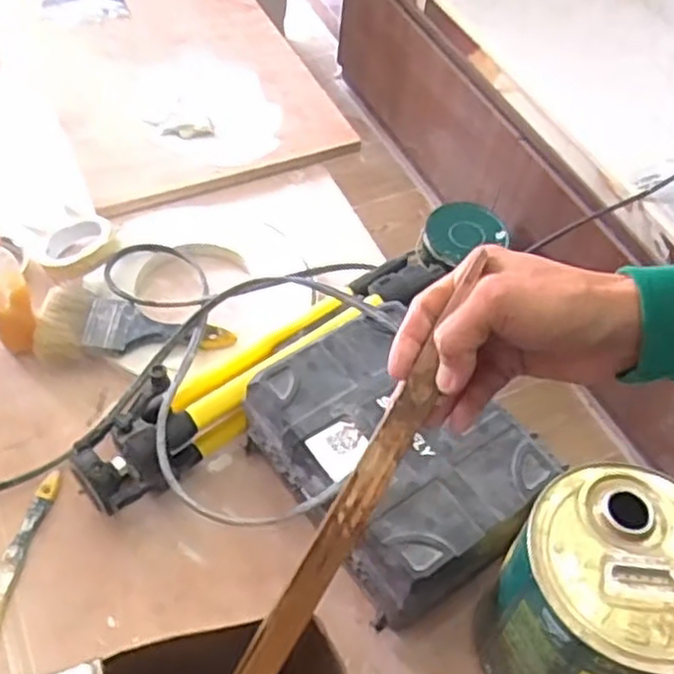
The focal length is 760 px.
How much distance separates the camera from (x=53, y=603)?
70.9cm

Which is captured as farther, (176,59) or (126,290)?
(176,59)

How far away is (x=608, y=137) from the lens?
1670 millimetres

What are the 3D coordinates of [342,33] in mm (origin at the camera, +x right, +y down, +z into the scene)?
(14, -839, 2087)

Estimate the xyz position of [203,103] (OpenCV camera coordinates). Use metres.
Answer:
(-0.198, -0.346, 1.116)

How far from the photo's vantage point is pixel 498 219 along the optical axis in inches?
61.81

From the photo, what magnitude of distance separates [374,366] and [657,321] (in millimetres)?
395

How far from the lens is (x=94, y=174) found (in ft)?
3.451

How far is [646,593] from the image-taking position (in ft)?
1.813

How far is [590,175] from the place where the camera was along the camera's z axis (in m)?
1.307

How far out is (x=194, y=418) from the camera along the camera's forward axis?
29.67 inches

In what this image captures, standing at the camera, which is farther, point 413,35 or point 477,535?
point 413,35

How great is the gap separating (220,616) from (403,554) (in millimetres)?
207

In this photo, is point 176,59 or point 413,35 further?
point 413,35

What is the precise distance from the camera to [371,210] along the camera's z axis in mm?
1843

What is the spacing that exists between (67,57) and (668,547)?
3.449ft

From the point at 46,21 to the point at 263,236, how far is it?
0.568 m

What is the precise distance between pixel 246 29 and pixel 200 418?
759mm

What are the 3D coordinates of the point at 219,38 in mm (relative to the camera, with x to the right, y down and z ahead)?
(-190, -483, 1218)

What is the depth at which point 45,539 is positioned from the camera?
0.744 meters

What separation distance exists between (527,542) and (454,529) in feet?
0.256

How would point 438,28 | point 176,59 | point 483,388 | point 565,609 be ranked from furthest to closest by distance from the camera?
1. point 438,28
2. point 176,59
3. point 565,609
4. point 483,388

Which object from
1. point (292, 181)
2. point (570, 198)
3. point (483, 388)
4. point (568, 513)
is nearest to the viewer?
point (483, 388)
